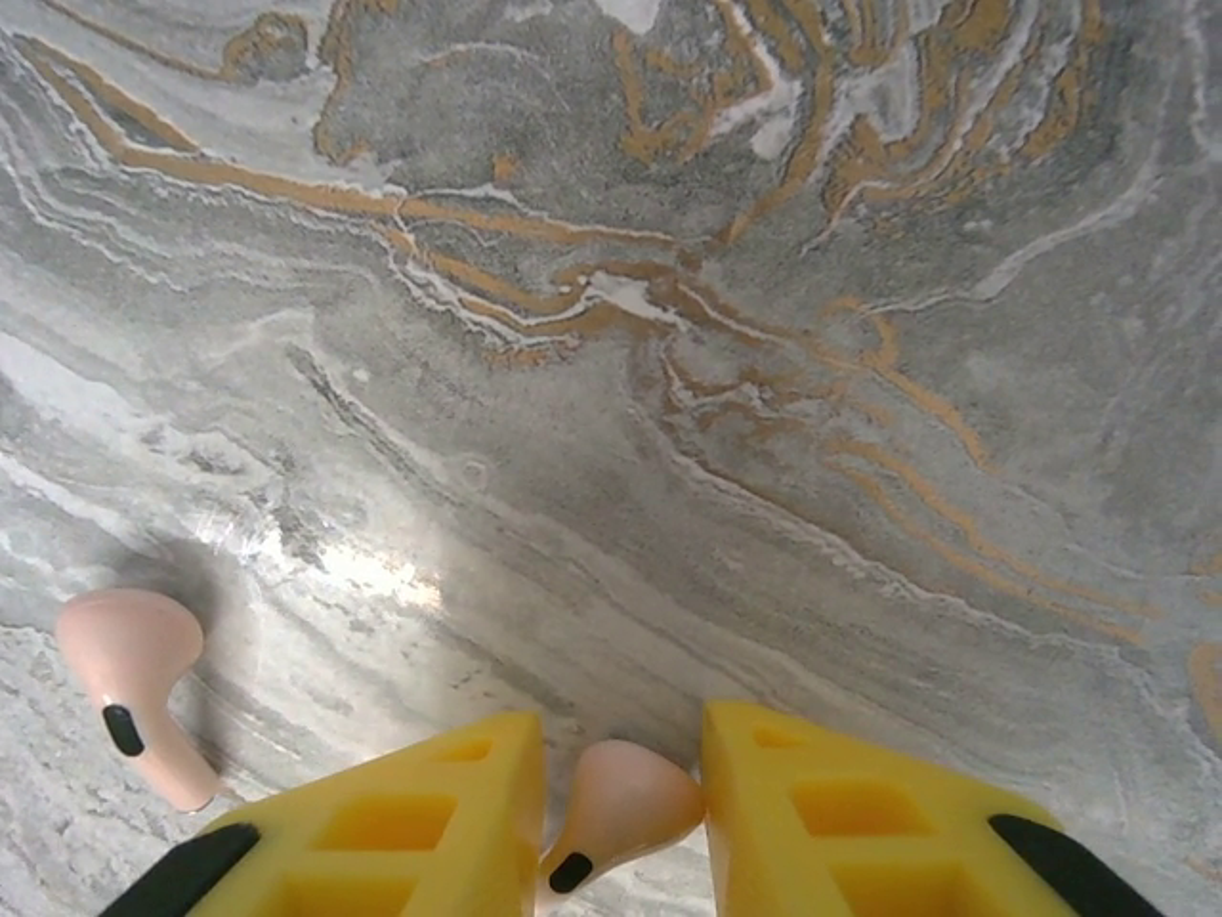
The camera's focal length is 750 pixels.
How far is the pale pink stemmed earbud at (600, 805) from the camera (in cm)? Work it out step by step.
Physical size ≈ 1.3 cm
Opposite edges: (579, 759), (627, 861)
Size in the image = √((627 − 579)² + (861 − 759)²) = 113 px
Depth = focal length × physical size ÷ size in the image = 750 × 1.3 ÷ 113 = 8.6 cm
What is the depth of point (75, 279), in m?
0.087
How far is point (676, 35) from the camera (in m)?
0.074
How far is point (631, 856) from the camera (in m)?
0.088
